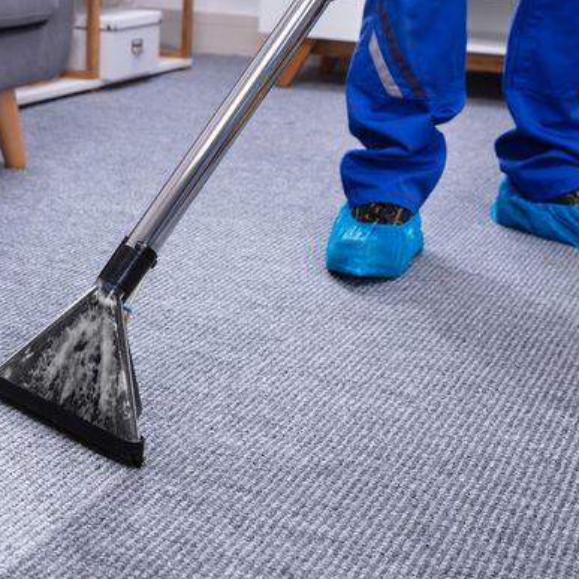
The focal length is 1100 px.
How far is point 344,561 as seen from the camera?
0.77 m

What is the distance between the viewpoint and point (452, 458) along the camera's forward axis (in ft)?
3.05

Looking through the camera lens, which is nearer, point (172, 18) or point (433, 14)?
point (433, 14)

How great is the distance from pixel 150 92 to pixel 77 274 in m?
1.42

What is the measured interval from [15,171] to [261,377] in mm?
919

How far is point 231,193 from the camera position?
1766 mm

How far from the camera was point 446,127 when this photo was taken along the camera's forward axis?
2.44 meters

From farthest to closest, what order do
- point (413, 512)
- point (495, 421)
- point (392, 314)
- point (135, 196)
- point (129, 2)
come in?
1. point (129, 2)
2. point (135, 196)
3. point (392, 314)
4. point (495, 421)
5. point (413, 512)

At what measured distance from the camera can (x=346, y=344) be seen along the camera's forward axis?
3.81ft

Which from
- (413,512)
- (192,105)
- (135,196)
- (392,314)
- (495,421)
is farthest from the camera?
(192,105)

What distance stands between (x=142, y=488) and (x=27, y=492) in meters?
0.09

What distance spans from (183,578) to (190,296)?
57 cm

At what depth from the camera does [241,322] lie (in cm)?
121

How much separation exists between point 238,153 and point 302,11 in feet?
3.73

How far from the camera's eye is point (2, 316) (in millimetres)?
1181

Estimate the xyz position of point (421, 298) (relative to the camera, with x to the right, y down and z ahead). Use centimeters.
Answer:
(16, 1, 132)

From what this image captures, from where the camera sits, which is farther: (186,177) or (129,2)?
(129,2)

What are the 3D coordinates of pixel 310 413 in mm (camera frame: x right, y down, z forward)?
(19, 112, 1000)

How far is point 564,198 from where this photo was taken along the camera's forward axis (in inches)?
61.2

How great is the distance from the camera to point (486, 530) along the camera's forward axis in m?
0.82

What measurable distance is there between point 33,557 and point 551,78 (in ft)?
3.43

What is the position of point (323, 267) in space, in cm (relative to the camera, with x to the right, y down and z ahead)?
(4, -3, 142)

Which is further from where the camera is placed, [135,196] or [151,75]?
[151,75]
